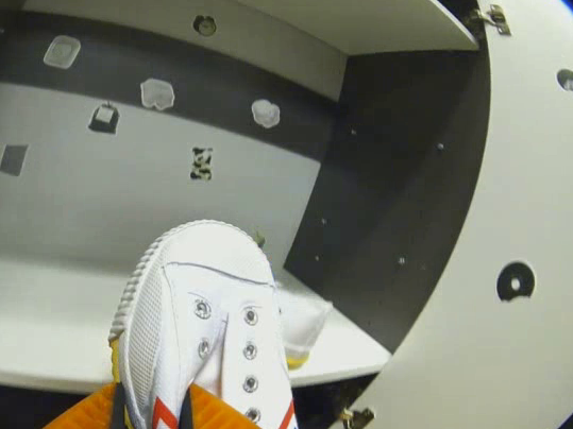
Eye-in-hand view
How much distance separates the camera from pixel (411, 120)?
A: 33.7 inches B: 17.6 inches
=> B
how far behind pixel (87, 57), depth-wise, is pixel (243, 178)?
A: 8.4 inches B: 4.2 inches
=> A
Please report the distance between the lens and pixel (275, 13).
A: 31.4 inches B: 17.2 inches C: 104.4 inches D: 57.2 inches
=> B
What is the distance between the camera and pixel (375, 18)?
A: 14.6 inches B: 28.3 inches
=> A
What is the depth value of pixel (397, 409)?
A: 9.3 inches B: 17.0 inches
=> B
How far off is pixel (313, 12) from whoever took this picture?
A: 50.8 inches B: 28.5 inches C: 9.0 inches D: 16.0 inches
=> D
